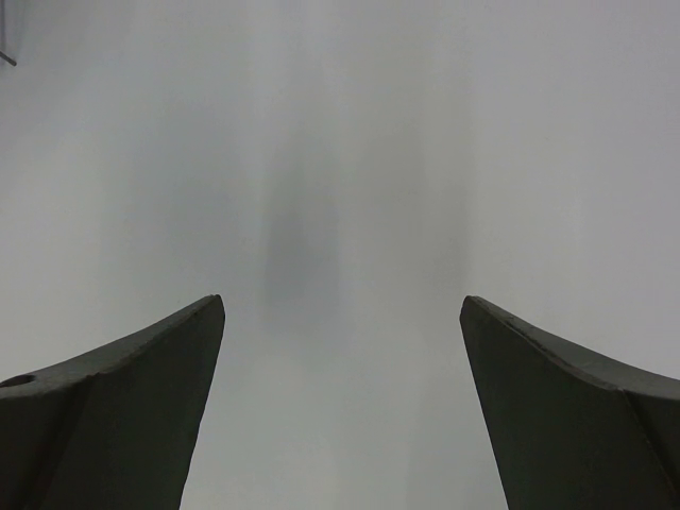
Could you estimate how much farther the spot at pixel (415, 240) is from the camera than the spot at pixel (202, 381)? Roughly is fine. 0.19 meters
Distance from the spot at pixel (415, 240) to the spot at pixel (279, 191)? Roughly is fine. 0.11 meters
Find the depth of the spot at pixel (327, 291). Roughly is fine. 0.32 meters
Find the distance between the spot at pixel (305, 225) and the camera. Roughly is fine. 0.32 meters
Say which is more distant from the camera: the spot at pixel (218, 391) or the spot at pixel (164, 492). the spot at pixel (218, 391)
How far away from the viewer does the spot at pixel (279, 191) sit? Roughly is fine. 0.32 meters
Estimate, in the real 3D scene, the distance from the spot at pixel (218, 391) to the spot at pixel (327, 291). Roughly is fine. 0.11 meters
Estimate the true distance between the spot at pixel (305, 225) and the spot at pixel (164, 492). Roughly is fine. 0.23 meters
